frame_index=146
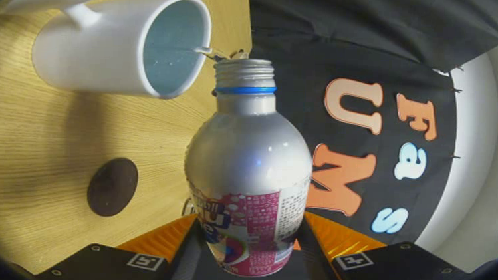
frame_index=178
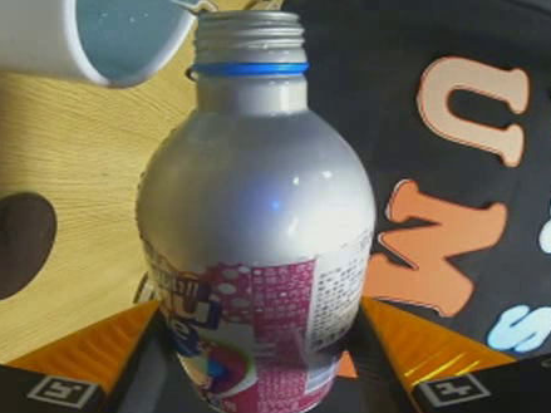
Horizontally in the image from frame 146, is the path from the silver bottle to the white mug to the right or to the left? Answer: Left.
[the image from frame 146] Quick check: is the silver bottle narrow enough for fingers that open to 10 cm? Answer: Yes.
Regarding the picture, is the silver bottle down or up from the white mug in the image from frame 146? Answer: Down.
